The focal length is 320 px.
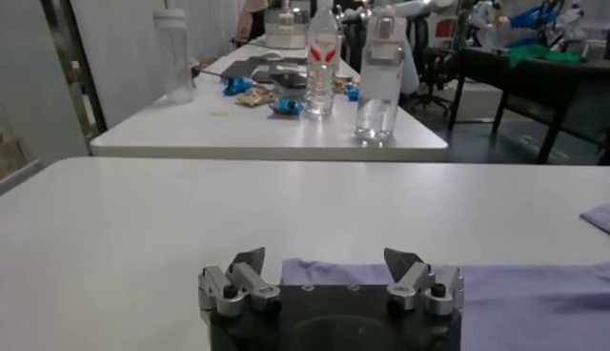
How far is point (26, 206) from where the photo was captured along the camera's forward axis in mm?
324

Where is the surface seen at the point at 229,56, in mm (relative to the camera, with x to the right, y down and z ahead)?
(-374, -605, 1534)

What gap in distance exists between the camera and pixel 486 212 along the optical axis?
343 millimetres

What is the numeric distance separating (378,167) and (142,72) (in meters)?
2.220

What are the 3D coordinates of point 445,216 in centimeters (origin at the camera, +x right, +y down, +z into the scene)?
(14.9, 3.9, 33.3)

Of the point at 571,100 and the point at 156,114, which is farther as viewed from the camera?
the point at 571,100

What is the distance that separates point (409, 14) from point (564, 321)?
1.780 m

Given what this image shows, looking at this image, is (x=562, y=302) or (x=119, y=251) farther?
(x=119, y=251)

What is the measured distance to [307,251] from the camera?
279 mm

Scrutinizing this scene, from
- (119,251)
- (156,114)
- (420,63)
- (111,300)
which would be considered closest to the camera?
(111,300)

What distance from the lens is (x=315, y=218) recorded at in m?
0.324

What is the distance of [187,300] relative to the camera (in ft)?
0.745

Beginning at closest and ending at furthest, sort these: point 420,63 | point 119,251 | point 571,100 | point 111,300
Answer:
point 111,300 < point 119,251 < point 571,100 < point 420,63

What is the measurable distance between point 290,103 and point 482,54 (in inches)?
94.99

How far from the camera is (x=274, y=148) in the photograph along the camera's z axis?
0.494m

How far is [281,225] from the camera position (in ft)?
1.024

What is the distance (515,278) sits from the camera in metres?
0.256

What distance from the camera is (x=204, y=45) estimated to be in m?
3.478

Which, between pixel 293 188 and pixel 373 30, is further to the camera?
pixel 373 30

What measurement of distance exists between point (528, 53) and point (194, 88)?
2389 millimetres

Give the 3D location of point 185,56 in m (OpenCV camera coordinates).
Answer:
(-0.267, -0.274, 0.695)

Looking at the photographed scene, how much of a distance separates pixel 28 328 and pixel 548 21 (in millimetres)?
7053

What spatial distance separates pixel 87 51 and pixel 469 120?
131.17 inches
